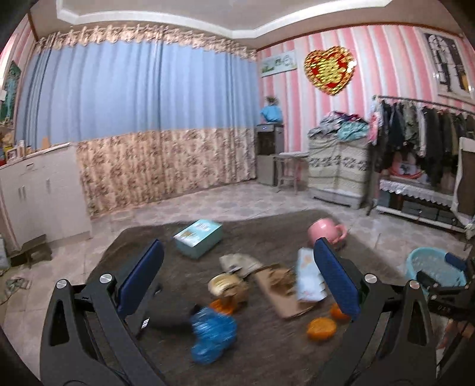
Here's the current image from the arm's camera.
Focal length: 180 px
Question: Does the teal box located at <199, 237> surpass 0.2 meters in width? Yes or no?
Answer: no

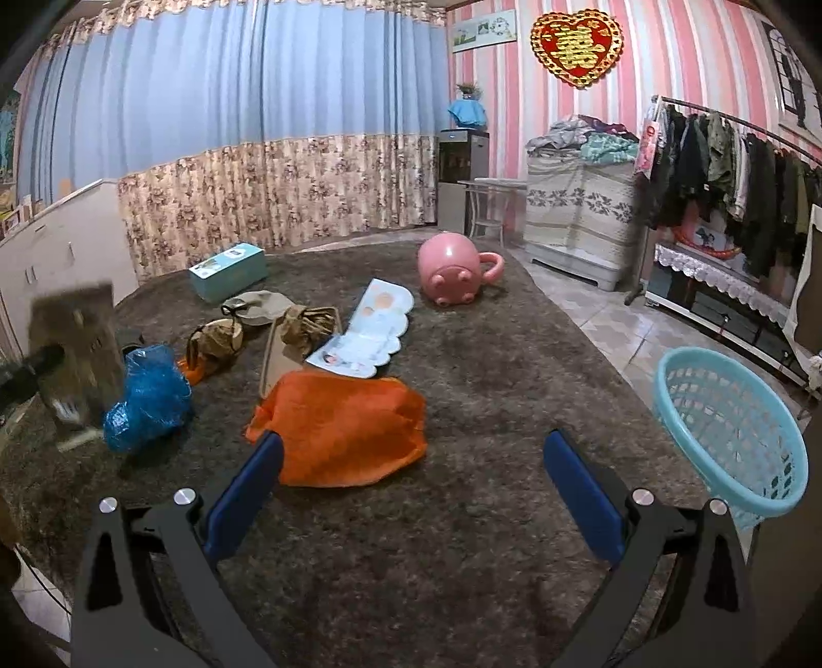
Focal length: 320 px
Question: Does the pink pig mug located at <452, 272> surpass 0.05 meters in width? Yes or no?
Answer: yes

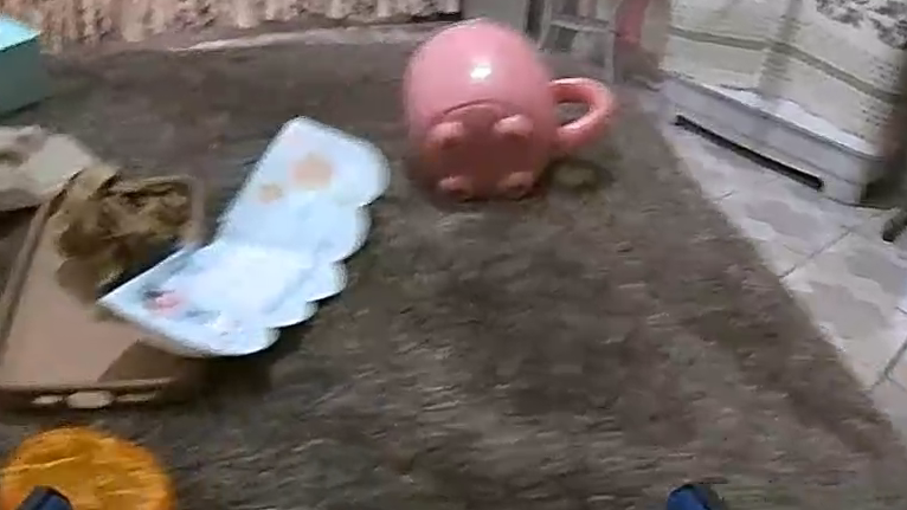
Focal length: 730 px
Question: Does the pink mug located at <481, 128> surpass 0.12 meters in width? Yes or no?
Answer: no

